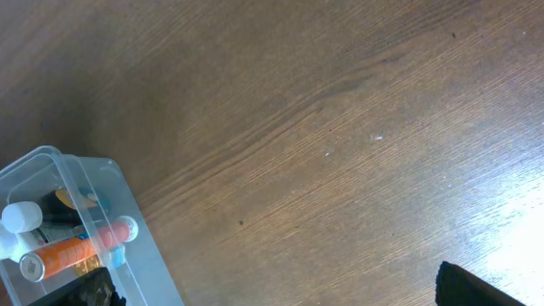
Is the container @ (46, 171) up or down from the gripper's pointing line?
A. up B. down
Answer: B
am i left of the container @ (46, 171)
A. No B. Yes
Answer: A
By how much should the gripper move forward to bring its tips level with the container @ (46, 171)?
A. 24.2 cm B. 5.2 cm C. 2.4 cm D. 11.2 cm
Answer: A
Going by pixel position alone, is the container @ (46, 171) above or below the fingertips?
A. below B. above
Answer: B
